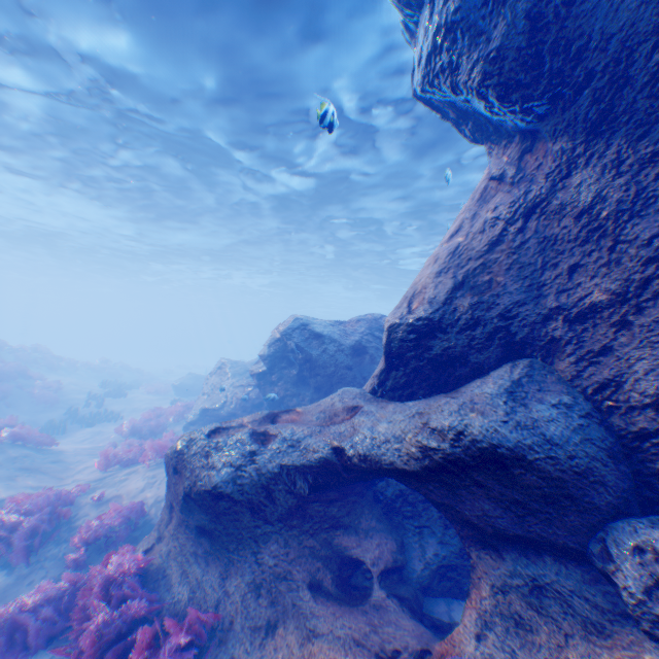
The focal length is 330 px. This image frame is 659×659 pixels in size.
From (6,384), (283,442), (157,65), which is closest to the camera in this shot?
(283,442)

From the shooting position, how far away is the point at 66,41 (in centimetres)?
967

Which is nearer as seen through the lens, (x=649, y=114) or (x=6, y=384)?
(x=649, y=114)

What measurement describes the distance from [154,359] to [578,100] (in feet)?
214

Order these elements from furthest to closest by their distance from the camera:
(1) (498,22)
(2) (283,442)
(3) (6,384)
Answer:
(3) (6,384)
(2) (283,442)
(1) (498,22)

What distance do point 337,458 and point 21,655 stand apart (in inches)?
231

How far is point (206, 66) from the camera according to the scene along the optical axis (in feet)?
33.4

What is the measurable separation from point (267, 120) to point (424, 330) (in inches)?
447

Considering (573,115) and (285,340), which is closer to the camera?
(573,115)

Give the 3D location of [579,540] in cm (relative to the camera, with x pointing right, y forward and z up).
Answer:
(281, 371, -237)

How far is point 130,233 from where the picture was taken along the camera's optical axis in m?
27.6

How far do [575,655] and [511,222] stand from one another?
17.3 ft

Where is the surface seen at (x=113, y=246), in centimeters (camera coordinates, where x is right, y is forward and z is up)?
(-2115, 3231, 813)

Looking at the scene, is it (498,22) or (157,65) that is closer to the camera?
(498,22)

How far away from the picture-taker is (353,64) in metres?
9.73

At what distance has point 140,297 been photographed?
74125 millimetres

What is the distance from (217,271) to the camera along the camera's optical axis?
132 feet

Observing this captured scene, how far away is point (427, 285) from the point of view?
5.48m

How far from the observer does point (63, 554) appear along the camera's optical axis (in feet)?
22.9

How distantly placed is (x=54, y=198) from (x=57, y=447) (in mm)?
17430

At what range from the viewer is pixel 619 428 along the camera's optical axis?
12.2 feet

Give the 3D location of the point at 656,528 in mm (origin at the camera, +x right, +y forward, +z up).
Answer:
(3259, 3285, -1986)

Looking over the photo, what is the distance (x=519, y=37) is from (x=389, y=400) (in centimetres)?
534
